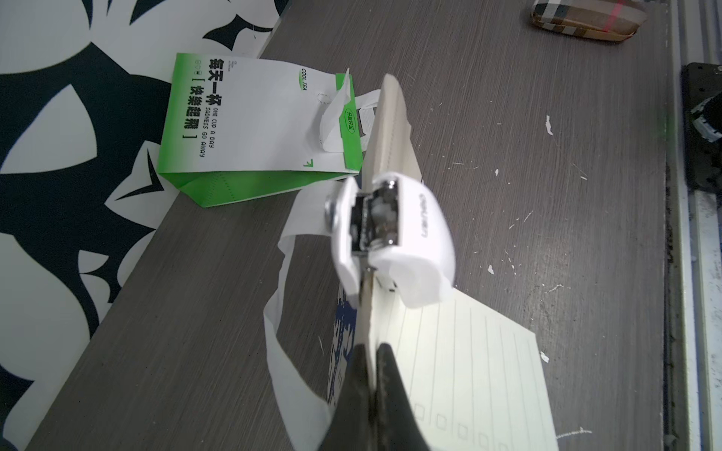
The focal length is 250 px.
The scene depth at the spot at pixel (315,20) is 542mm.
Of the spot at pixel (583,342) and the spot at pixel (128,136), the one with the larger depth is the spot at pixel (128,136).
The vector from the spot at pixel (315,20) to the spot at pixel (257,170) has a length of 393mm.
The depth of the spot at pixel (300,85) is 413mm.
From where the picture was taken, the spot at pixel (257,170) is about 342mm away.
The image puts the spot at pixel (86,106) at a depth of 321mm.
